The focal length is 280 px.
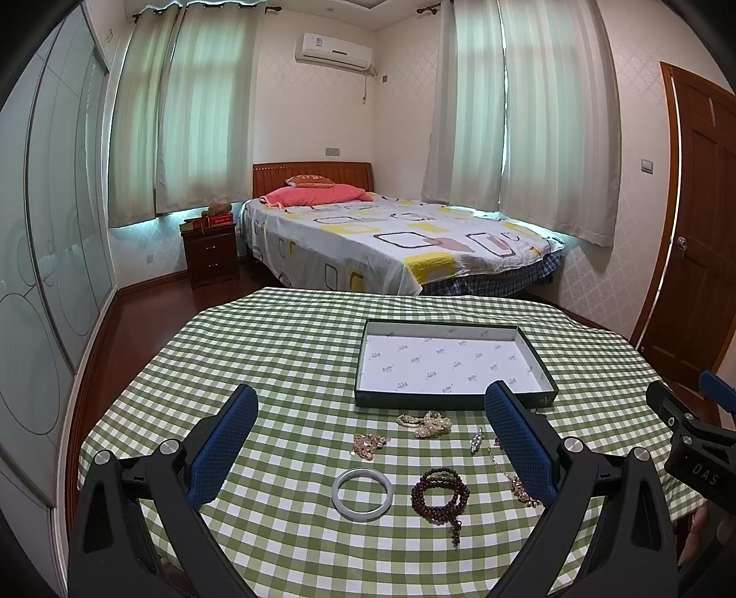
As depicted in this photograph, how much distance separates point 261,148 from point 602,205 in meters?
2.842

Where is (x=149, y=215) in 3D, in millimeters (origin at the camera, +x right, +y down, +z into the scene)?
(-1845, -768, 1702)

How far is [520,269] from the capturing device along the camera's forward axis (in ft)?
4.226

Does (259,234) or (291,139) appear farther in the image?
(291,139)

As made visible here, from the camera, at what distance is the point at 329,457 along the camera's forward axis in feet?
1.056

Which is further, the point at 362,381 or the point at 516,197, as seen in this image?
the point at 516,197

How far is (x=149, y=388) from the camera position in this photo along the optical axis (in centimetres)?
38.0

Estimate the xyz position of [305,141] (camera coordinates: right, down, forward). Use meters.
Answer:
(-0.684, -1.705, 2.487)

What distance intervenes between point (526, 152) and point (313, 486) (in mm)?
2142

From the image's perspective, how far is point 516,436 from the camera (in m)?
0.082

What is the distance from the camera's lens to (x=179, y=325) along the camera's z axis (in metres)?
1.508

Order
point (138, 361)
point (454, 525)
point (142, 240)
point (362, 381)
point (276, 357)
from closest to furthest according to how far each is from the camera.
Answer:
1. point (454, 525)
2. point (362, 381)
3. point (276, 357)
4. point (138, 361)
5. point (142, 240)

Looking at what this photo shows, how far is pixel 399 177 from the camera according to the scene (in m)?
2.723

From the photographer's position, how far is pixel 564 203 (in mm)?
1442

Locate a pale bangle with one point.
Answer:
[361,493]

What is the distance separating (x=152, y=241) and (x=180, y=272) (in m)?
0.409

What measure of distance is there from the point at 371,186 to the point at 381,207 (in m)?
1.178

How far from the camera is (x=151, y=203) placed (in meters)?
1.686
